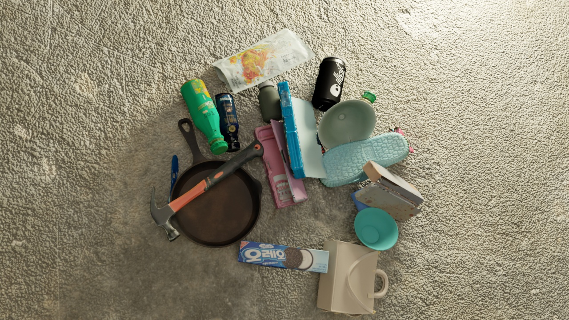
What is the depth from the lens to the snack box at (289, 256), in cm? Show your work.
Edges: (238, 251), (328, 263)
Physical span across the line of sight ≈ 22.8 cm
Span in the image = √((328 - 238)² + (263 - 251)²) = 91 px
Focal length ≈ 410 px
Depth = focal length × physical span / span in the image = 410 × 22.8 / 91 = 102.7 cm
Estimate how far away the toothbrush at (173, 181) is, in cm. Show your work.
Edges: (174, 154), (170, 202)
Physical span across the line of sight ≈ 12.3 cm
Span in the image = √((174 - 170)² + (202 - 154)²) = 48 px
Depth = focal length × physical span / span in the image = 410 × 12.3 / 48 = 105.1 cm
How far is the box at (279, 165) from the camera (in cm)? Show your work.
Edges: (265, 125), (292, 205)
Physical span across the line of sight ≈ 22.6 cm
Span in the image = √((292 - 265)² + (205 - 125)²) = 84 px
Depth = focal length × physical span / span in the image = 410 × 22.6 / 84 = 110.3 cm
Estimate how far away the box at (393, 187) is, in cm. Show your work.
Edges: (363, 170), (423, 200)
Physical span across the line of sight ≈ 18.8 cm
Span in the image = √((423 - 363)² + (200 - 170)²) = 67 px
Depth = focal length × physical span / span in the image = 410 × 18.8 / 67 = 115.0 cm
